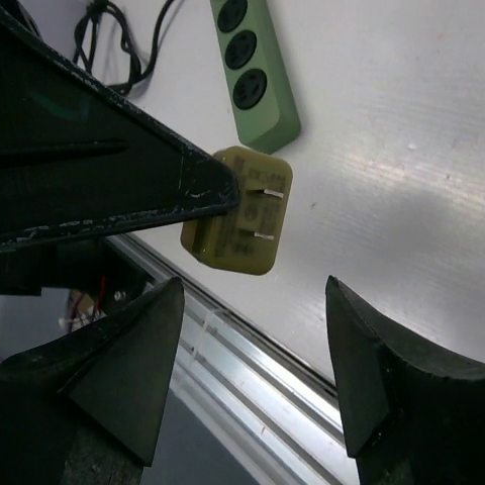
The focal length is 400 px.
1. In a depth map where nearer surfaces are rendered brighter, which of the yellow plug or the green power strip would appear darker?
the green power strip
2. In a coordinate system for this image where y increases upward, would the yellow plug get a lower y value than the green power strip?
yes
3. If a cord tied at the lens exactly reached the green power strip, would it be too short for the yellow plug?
no
